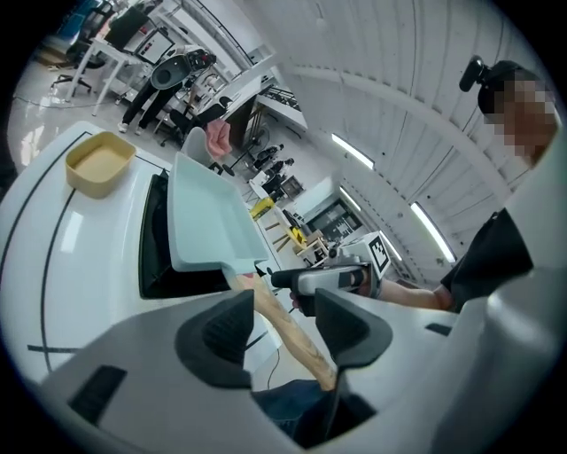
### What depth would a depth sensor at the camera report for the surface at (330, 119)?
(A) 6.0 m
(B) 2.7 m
B

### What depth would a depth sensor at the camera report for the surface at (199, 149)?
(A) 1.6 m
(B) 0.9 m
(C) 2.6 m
B

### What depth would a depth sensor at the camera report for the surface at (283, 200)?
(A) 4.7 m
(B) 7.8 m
A

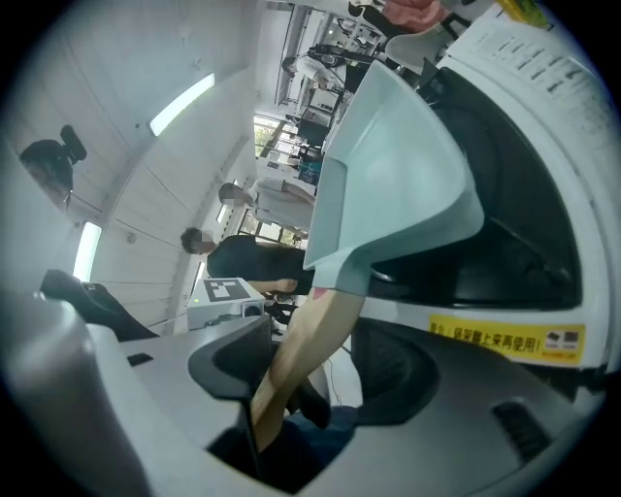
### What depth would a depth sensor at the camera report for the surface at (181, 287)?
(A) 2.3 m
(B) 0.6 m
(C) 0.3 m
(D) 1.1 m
A

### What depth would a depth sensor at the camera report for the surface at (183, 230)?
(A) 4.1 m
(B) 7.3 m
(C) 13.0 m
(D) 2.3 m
D

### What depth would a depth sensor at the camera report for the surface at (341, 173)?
0.2 m

